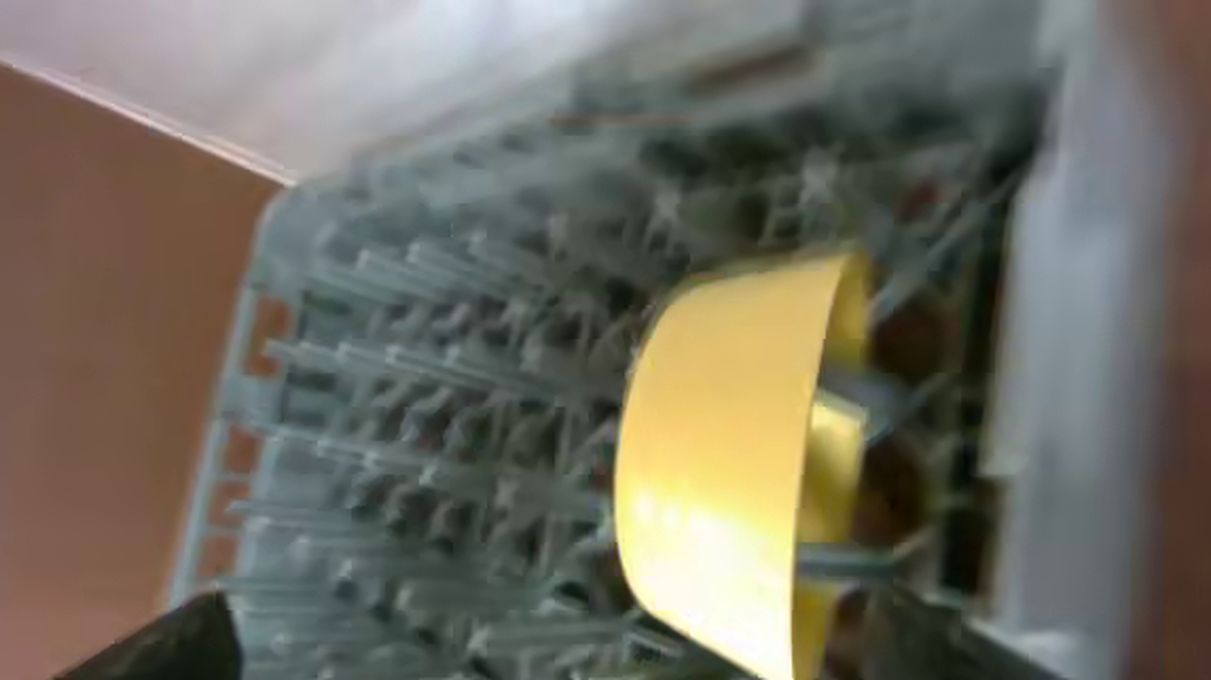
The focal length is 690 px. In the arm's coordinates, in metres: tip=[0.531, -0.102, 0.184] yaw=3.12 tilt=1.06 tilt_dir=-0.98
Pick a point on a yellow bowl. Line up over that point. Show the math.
Yellow bowl: pixel (727, 488)
Where the gripper would land: (971, 625)
Error right in the picture ≈ -0.016 m
Error up in the picture ≈ 0.032 m
Picture right, in the arm's axes = (cos(yaw), sin(yaw)) = (cos(3.12), sin(3.12)) = (-1.000, 0.022)
Picture up, in the arm's axes = (-sin(yaw), cos(yaw)) = (-0.022, -1.000)
Move = error right × picture right + error up × picture up = -0.016 × (-1.000, 0.022) + 0.032 × (-0.022, -1.000) = (0.015, -0.032) m
Goal = tip + move = (0.531, -0.102) + (0.015, -0.032) = (0.546, -0.134) m
Length of the move = √(0.015² + (-0.032)²) = 0.035 m
Lined up before moving (within 0.02 m)? 0.035 ≥ 0.02, so no
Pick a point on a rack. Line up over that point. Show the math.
Rack: pixel (407, 403)
Where the gripper would land: (971, 625)
Error right in the picture ≈ -0.310 m
Error up in the picture ≈ 0.138 m
Picture right, in the arm's axes = (cos(yaw), sin(yaw)) = (cos(3.12), sin(3.12)) = (-1.000, 0.022)
Picture up, in the arm's axes = (-sin(yaw), cos(yaw)) = (-0.022, -1.000)
Move = error right × picture right + error up × picture up = -0.310 × (-1.000, 0.022) + 0.138 × (-0.022, -1.000) = (0.307, -0.145) m
Goal = tip + move = (0.531, -0.102) + (0.307, -0.145) = (0.838, -0.247) m
Length of the move = √(0.307² + (-0.145)²) = 0.340 m
Lined up before moving (within 0.02 m)? 0.340 ≥ 0.02, so no
